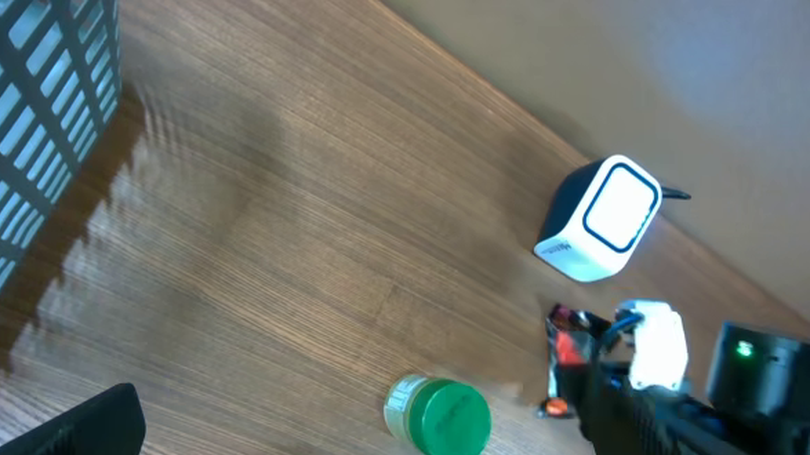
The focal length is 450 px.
measured fingertip distance to the packet: 435 mm
